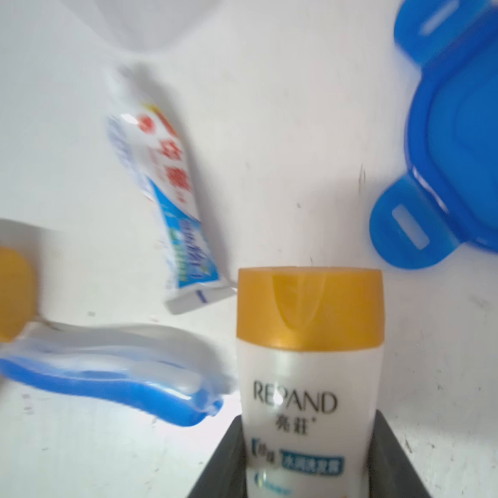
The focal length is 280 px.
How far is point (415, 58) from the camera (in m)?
0.11
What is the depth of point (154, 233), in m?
0.14
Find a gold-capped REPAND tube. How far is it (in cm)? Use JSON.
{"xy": [308, 353], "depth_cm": 6.2}
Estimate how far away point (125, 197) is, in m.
0.14
